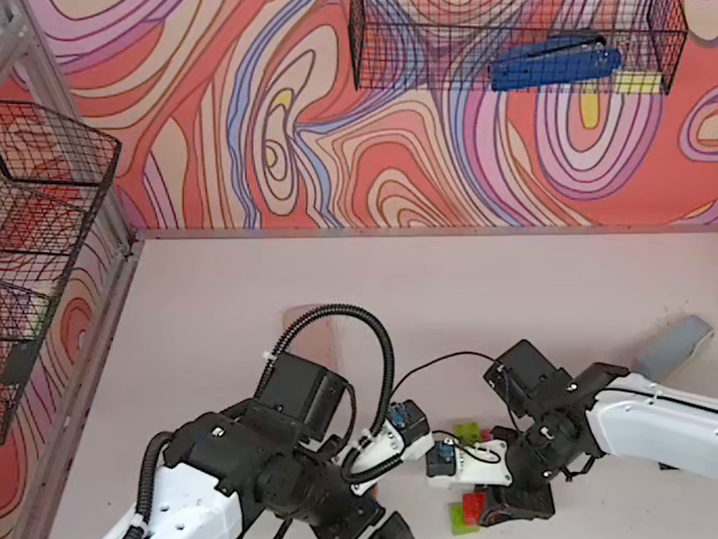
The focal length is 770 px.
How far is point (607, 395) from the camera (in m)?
0.680
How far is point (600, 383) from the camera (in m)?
0.707
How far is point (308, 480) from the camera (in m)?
0.651
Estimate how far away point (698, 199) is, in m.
1.223
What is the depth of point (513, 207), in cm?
124.3
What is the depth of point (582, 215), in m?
1.249
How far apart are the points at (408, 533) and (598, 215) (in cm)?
70.8
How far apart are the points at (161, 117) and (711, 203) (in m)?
0.855
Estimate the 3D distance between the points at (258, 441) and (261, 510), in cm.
5.5
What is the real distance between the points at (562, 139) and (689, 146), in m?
0.194
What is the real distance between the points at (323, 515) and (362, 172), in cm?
64.1
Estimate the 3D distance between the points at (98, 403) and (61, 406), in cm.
8.5
